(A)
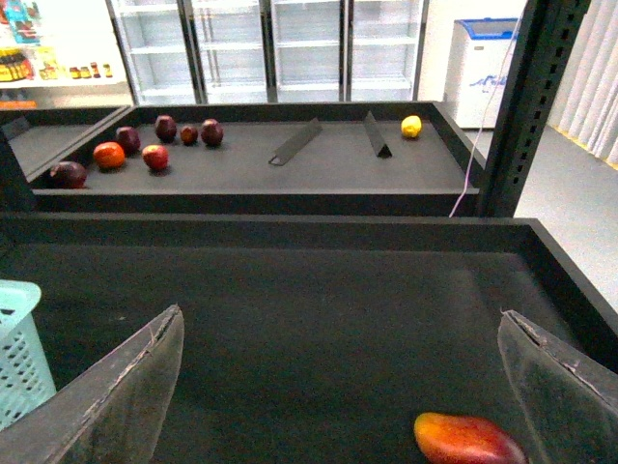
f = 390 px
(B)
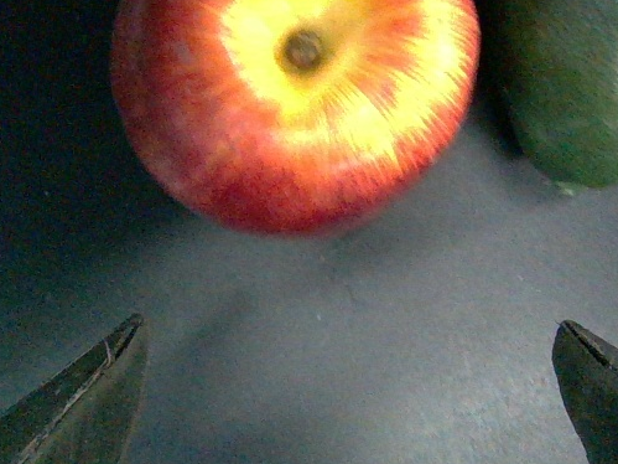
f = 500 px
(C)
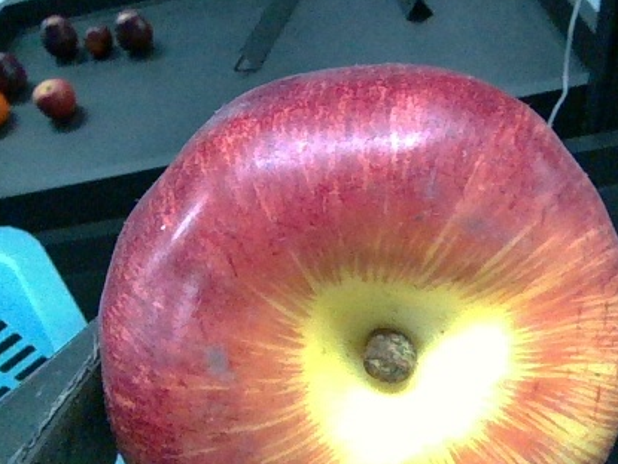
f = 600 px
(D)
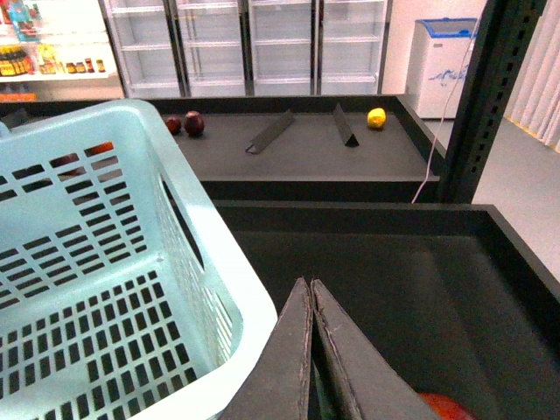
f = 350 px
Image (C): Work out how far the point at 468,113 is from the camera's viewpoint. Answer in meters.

0.069

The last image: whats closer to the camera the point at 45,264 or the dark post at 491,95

point at 45,264

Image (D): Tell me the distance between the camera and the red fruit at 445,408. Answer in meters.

0.437

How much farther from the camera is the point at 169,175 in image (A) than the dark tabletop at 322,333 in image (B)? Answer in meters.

0.997

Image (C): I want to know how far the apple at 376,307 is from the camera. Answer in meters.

0.071

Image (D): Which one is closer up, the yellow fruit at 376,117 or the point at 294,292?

point at 294,292

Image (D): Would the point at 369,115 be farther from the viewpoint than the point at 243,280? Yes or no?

yes

